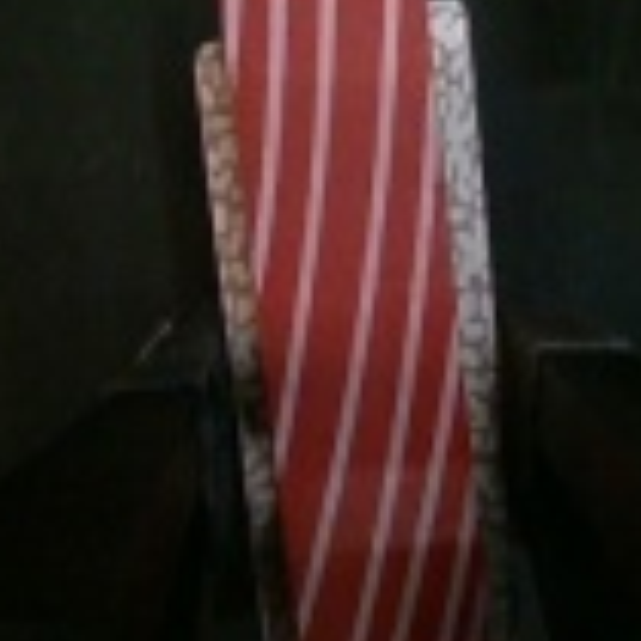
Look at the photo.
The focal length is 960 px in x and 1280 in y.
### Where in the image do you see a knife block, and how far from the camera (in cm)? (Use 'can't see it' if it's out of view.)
can't see it

### Where in the image do you see the salmon sushi, and how far from the camera (in cm)? (Use 'can't see it' if it's out of view.)
(344, 308), 12 cm

